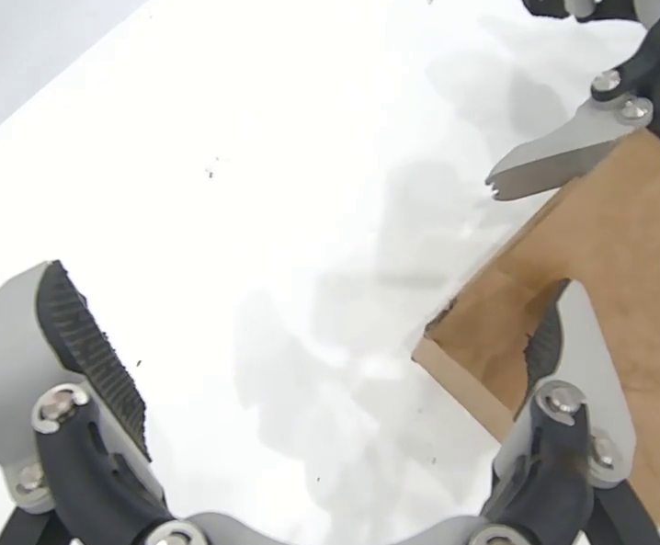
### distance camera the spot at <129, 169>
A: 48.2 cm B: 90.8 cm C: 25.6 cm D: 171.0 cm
C

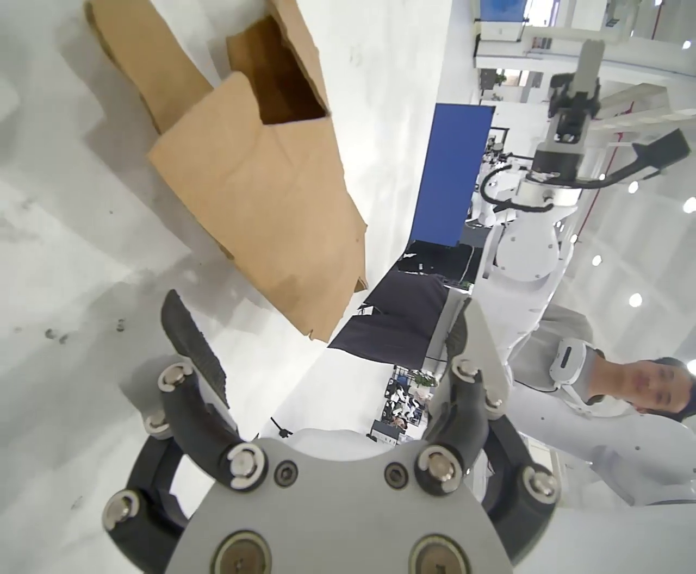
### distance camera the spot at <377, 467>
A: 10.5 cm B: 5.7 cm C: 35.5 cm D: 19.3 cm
B

